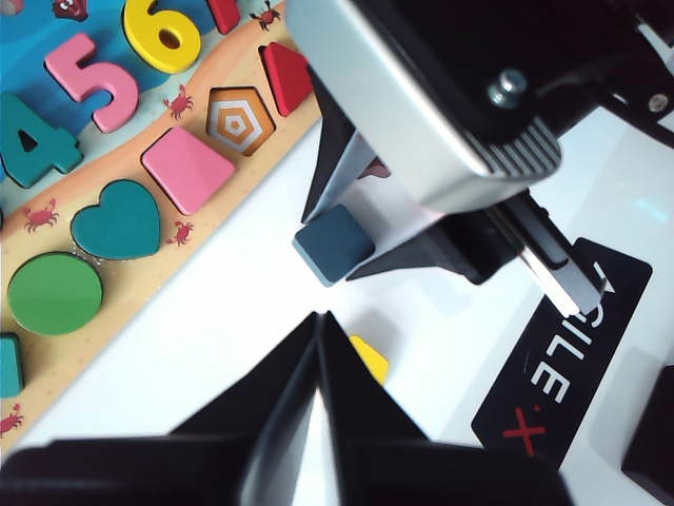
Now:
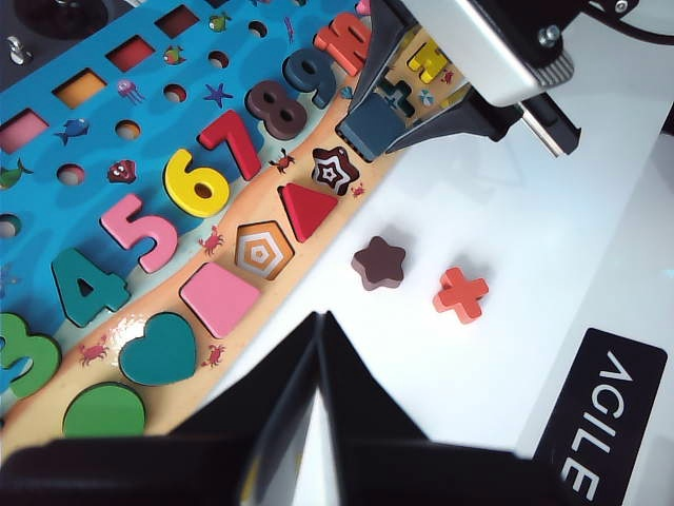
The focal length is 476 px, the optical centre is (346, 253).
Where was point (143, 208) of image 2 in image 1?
[97, 53]
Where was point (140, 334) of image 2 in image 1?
[95, 202]
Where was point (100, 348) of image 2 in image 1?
[49, 213]
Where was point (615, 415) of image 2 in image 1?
[593, 324]
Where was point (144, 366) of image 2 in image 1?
[101, 238]
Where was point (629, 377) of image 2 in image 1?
[611, 289]
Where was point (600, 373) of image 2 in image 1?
hidden
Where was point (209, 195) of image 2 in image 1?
[176, 45]
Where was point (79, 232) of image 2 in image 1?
[19, 74]
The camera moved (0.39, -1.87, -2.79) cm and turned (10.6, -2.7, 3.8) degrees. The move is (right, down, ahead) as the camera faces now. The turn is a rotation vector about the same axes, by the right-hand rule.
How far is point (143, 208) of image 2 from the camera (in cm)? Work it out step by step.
Same point in image 1: (97, 53)
Lens distortion: small
Corrected for the turn = (97, 53) rotated by (-10.6, 2.7, -3.8) degrees = (128, 168)
Shift in y = 168 − 208 = -40 px
Pixels from centre = 168 − 253 = -85 px
Depth = (focal length × move down − pixels from centre × move ahead) ÷ shift = (476 × (-1.87) − (-85) × (-2.79)) ÷ (-40) = (-890.12 − 237.15) ÷ (-40) = -1127.27 ÷ (-40) = 28.2 cm
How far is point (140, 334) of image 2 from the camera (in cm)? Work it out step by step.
Same point in image 1: (95, 202)
Lens distortion: small
Corrected for the turn = (95, 202) rotated by (-10.6, 2.7, -3.8) degrees = (123, 306)
Shift in y = 306 − 334 = -28 px
Pixels from centre = 306 − 253 = 53 px
Depth = (focal length × move down − pixels from centre × move ahead) ÷ shift = (476 × (-1.87) − 53 × (-2.79)) ÷ (-28) = (-890.12 − (-147.87)) ÷ (-28) = -742.25 ÷ (-28) = 26.5 cm
